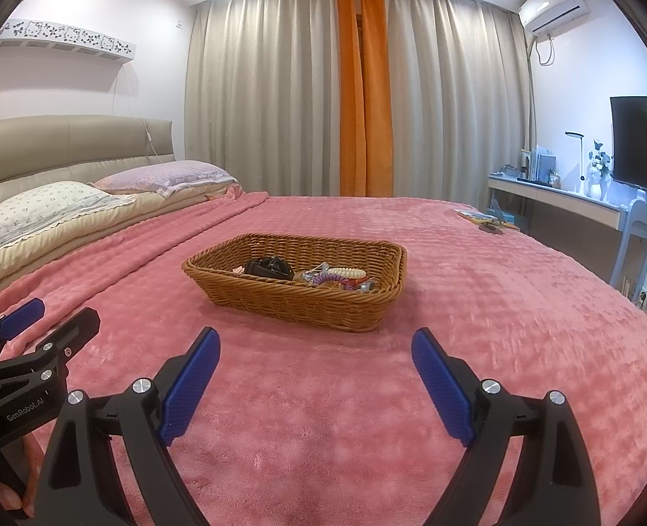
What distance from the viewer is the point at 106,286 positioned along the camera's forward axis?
0.369 meters

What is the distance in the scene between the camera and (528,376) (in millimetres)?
188

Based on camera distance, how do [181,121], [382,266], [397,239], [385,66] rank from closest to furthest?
[382,266], [397,239], [385,66], [181,121]

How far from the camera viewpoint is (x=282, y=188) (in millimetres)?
2061

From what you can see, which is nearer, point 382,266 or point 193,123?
point 382,266

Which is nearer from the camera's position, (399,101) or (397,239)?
(397,239)

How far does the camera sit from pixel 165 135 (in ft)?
4.717

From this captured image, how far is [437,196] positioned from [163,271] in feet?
6.631

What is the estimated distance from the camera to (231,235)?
697 mm

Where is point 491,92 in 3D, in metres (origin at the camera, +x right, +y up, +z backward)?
(1.444, 1.450, -1.564)

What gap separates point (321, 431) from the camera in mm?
167

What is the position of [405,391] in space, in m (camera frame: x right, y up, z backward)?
(0.070, -0.110, -0.201)

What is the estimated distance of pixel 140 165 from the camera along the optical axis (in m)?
1.252

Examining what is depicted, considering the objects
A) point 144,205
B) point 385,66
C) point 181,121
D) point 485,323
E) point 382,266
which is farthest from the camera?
point 181,121

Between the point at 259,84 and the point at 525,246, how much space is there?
2123mm

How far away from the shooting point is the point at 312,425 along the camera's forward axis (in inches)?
6.82

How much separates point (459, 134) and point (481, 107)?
1.189 ft

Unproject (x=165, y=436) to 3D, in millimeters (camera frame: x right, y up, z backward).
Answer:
(-44, -49, -53)

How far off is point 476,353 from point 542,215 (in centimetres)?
224.2

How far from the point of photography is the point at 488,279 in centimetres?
40.6

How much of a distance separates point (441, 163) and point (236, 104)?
5.694 feet

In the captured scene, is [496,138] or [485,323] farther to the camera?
[496,138]

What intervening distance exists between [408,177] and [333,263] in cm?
179.0
